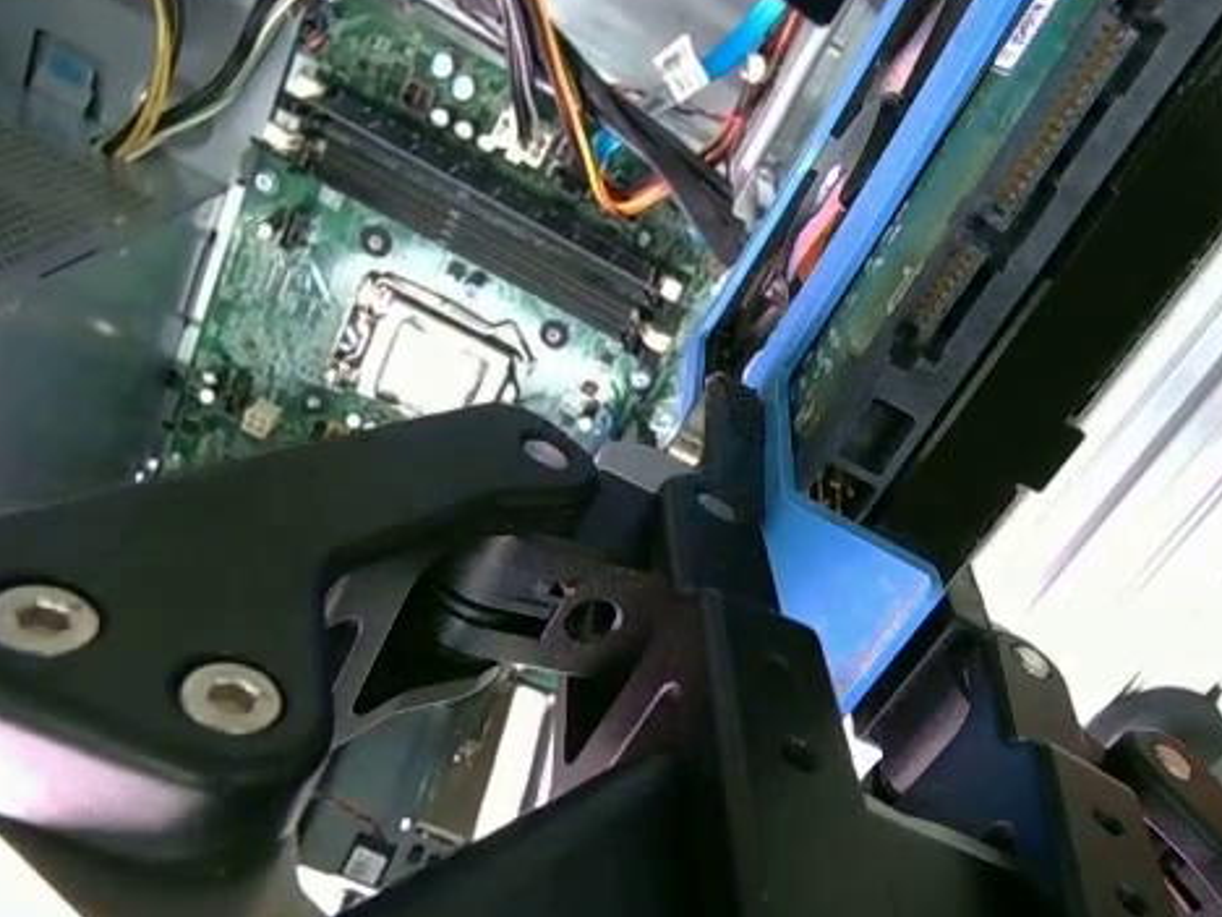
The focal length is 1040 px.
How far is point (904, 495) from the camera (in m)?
0.137
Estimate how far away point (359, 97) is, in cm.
36.7
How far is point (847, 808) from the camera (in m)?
0.079
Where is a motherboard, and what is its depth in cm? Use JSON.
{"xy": [419, 259], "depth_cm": 39.6}
